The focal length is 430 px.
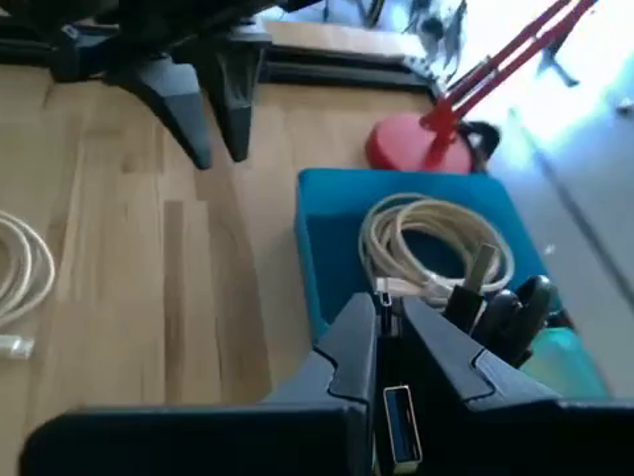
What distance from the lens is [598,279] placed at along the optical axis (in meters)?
1.789

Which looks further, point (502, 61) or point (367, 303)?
point (502, 61)

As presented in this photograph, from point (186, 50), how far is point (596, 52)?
3928 mm

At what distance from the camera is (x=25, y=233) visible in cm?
41.8

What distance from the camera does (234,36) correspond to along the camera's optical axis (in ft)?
0.821

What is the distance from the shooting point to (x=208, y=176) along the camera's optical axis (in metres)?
0.506

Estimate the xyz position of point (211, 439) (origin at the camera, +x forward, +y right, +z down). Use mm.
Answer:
(35, -9, 16)

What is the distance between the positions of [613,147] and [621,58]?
131.1cm

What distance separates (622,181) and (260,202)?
250.5 cm

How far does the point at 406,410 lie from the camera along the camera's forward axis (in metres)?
0.081

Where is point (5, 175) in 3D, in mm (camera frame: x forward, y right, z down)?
(454, -315, -64)

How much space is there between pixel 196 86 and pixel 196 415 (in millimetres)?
296

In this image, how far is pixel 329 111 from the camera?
623mm

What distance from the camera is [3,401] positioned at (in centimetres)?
33.5

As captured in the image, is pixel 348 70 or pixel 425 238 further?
pixel 348 70

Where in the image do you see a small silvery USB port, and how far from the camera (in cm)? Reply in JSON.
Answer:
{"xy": [396, 434], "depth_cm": 7.8}

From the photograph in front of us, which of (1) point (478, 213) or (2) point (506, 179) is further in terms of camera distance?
(2) point (506, 179)

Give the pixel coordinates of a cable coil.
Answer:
(427,245)

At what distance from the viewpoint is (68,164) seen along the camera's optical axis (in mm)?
477
